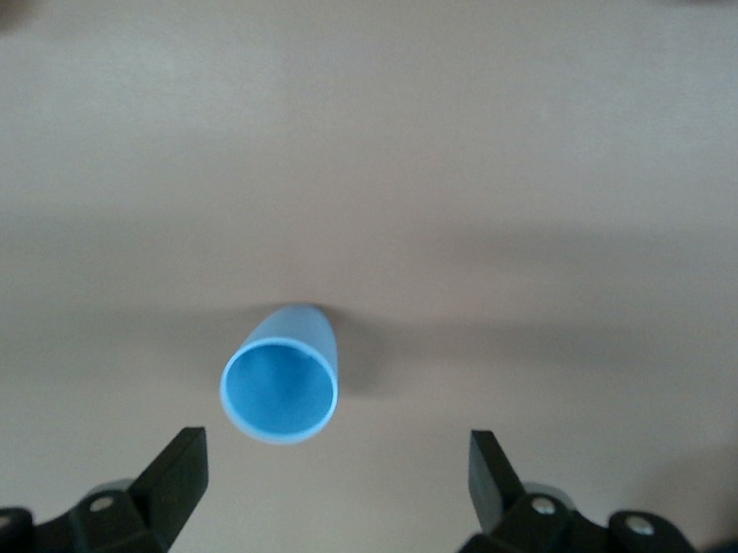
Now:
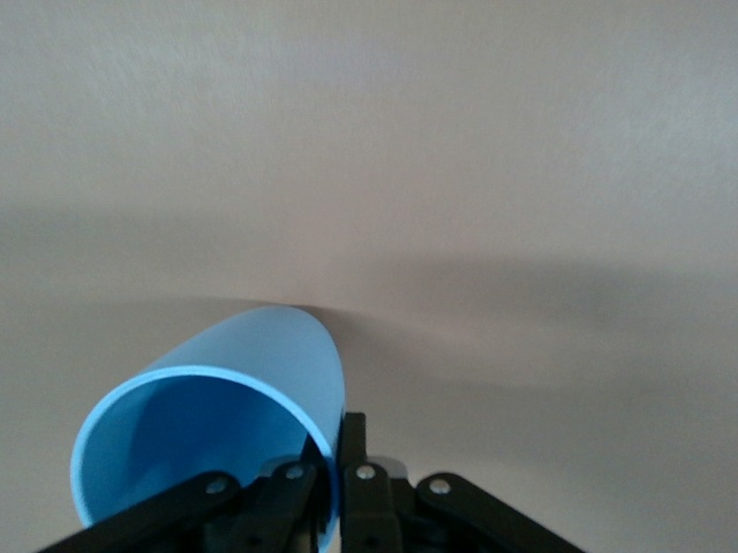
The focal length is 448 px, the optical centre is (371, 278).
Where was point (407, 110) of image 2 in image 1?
[358, 178]
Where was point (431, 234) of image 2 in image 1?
[379, 247]
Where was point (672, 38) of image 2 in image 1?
[504, 129]
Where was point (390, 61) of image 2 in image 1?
[346, 152]
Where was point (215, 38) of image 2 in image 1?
[245, 147]
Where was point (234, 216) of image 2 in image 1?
[264, 245]
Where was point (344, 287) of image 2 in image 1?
[331, 282]
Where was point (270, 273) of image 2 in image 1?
[287, 277]
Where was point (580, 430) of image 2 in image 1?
[482, 357]
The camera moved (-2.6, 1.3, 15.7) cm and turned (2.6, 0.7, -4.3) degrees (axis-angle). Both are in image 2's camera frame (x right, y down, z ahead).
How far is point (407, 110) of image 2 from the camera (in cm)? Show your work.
Match in image 1: (358, 178)
Lens distortion: small
With the camera's turn undone = (358, 178) rotated by (-2.6, -0.7, 4.3) degrees = (359, 198)
Shift in y = 198 - 110 = 88 px
Pixels from centre = 198 - 278 = -80 px
Depth = (focal length * move down - pixels from centre * move ahead) / shift = (448 * 1.3 - (-80) * 15.7) / 88 = (582.4 - (-1256)) / 88 = 1838.4 / 88 = 20.9 cm
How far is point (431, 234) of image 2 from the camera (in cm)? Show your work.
Match in image 1: (379, 247)
Lens distortion: small
With the camera's turn undone = (379, 247) rotated by (-2.6, -0.7, 4.3) degrees = (375, 268)
Shift in x = 375 - 431 = -56 px
Pixels from centre = 375 - 371 = 4 px
Depth = (focal length * move right - pixels from centre * move ahead) / shift = (448 * (-2.6) - 4 * 15.7) / (-56) = (-1164.8 - 62.8) / (-56) = -1227.6 / (-56) = 21.9 cm
